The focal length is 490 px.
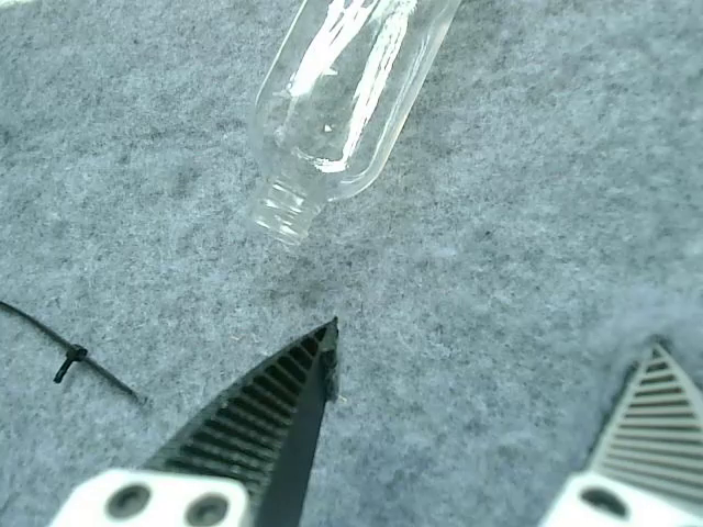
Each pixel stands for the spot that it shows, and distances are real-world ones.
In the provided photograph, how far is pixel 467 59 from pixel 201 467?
14.2 centimetres

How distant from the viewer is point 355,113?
0.169 meters

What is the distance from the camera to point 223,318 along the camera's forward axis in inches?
6.41

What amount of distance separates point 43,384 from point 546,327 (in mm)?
170

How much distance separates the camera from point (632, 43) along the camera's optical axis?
14.7 centimetres

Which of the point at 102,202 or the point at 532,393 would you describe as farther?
the point at 102,202

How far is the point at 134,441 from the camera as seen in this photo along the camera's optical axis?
0.527 ft

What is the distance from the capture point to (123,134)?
0.651 feet

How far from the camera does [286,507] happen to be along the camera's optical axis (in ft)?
0.276

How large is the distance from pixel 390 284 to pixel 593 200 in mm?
61

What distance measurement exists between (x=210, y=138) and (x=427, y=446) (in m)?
0.130

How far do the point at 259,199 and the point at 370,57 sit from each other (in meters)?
0.063

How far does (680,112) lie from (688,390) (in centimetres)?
8.5

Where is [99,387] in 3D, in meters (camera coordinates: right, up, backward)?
(-0.086, -0.042, -0.170)

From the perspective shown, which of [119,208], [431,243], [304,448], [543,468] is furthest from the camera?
[119,208]

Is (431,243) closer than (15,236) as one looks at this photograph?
Yes

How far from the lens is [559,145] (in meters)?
0.145

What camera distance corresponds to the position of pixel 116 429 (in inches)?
6.45

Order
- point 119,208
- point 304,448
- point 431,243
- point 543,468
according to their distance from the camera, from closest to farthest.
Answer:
point 304,448 → point 543,468 → point 431,243 → point 119,208

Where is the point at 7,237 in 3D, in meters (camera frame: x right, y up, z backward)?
(-0.140, 0.010, -0.203)

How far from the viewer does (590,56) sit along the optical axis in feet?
0.491

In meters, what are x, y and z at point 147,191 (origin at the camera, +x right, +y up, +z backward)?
(-0.077, 0.027, -0.187)

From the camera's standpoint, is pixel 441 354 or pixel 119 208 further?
pixel 119 208
